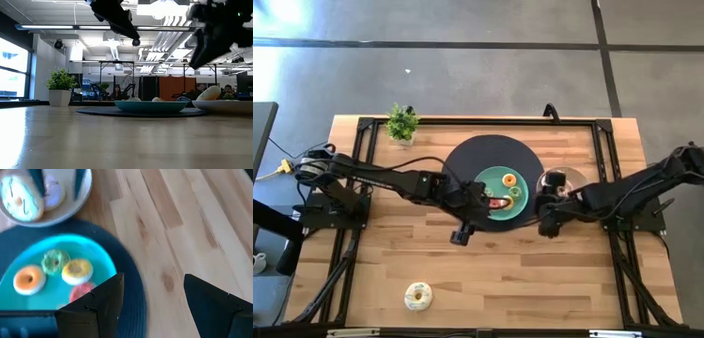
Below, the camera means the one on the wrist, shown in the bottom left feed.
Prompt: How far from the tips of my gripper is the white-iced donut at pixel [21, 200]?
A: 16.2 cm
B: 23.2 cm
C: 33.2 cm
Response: C

